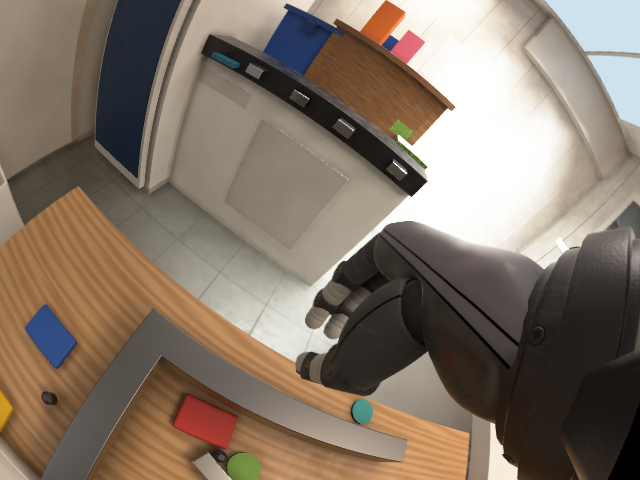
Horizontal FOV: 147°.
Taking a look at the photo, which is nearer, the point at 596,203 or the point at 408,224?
the point at 408,224

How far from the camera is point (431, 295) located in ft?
0.20

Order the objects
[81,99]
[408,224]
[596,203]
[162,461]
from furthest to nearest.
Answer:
[596,203], [81,99], [162,461], [408,224]

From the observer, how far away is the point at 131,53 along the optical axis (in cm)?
65.6

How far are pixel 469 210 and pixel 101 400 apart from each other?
7.732 ft

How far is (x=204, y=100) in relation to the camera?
3.221 ft

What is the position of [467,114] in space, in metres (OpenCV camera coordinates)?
(1.100, -0.936, 1.470)

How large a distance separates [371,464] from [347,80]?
129.2 centimetres

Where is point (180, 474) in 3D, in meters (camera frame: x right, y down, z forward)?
(-0.161, 0.270, 0.162)

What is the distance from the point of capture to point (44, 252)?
198mm

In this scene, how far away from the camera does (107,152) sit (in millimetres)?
1053

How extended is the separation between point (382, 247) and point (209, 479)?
12.22 inches

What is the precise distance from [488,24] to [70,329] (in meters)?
2.37

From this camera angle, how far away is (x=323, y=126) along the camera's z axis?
0.89 meters

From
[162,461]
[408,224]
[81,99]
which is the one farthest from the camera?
[81,99]

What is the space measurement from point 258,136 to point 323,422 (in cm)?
107.0

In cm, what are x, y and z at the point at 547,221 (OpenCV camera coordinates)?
(213.7, -17.4, 164.9)

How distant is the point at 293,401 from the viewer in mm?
250

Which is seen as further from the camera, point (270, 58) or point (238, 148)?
point (238, 148)

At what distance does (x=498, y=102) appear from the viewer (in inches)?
51.99

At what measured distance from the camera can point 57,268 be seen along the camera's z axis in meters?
0.20

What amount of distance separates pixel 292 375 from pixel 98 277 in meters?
0.31

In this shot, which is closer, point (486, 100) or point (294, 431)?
point (294, 431)
